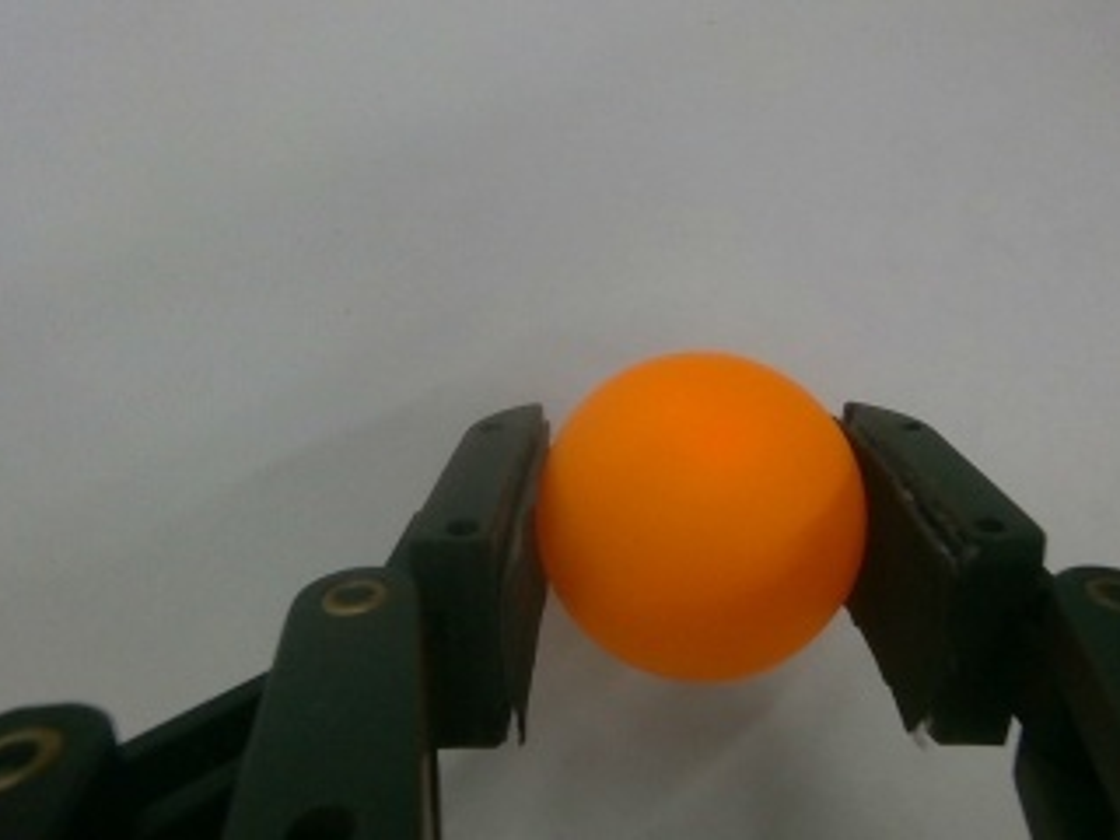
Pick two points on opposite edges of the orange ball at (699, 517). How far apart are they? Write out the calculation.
Physical size ≈ 3.4 cm
Endpoints: (586, 631), (813, 404)
Apparent size = √((813 - 586)² + (631 - 404)²) = 321 px
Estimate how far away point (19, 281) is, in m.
0.132
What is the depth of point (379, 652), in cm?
6.1
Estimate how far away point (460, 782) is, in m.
0.111
